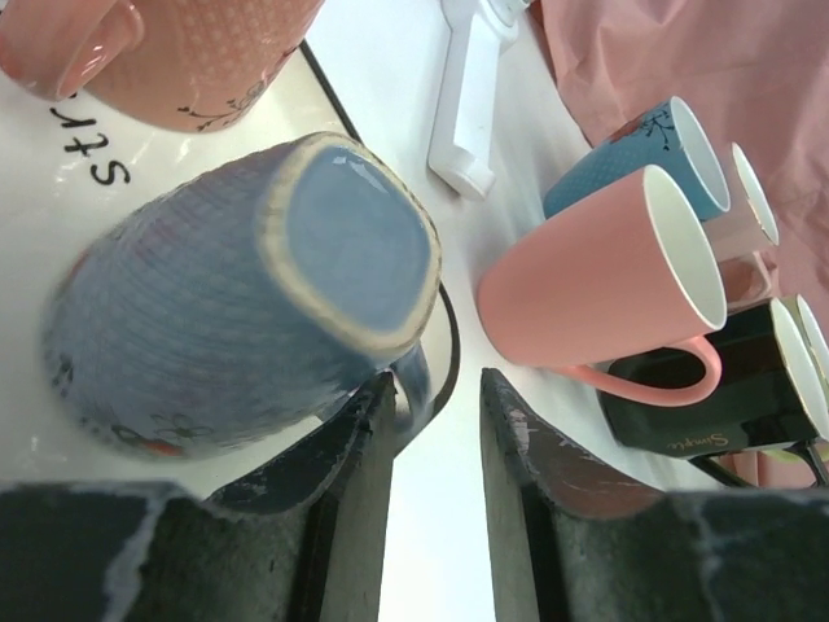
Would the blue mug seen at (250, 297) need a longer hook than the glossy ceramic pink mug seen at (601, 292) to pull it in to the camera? no
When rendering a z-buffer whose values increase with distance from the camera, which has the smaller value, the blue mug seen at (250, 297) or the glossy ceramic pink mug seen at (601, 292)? the blue mug
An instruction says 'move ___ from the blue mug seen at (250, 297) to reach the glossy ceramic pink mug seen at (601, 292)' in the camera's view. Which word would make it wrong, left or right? left
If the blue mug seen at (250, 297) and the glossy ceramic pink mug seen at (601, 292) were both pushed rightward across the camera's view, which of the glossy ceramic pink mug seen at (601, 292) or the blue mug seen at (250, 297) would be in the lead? the glossy ceramic pink mug
